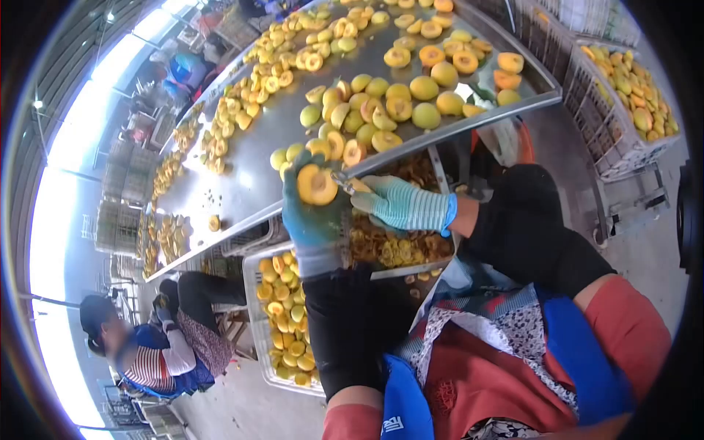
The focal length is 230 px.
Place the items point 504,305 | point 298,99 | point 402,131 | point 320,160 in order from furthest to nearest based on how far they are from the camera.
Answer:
point 298,99
point 402,131
point 320,160
point 504,305

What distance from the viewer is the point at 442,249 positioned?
0.576m

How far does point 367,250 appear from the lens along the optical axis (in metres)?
0.666

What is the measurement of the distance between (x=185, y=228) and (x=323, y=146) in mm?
818

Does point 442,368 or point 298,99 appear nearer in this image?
point 442,368

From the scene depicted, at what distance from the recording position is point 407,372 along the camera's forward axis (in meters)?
0.221

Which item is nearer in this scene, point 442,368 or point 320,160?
point 442,368

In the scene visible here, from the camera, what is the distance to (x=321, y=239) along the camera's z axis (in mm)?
307

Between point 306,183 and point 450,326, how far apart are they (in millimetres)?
289

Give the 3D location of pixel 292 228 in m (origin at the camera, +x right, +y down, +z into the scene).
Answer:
(-0.081, 0.017, 0.302)

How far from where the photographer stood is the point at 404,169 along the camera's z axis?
0.730 m

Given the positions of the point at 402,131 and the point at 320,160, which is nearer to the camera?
the point at 320,160

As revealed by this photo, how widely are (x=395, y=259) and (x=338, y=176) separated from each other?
383mm

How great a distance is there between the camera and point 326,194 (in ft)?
1.061

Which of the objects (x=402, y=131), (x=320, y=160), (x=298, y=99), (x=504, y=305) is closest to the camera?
(x=504, y=305)

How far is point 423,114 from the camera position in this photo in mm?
407

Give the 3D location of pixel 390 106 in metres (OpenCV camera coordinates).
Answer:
(0.081, -0.227, 0.420)

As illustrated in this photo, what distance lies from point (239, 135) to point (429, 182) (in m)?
0.727

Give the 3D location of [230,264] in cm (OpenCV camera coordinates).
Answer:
(-64.3, 25.6, 106.5)

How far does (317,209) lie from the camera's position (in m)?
0.319

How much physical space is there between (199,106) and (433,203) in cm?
159.7

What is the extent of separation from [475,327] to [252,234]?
97.2 centimetres

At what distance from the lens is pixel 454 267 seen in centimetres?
38.7
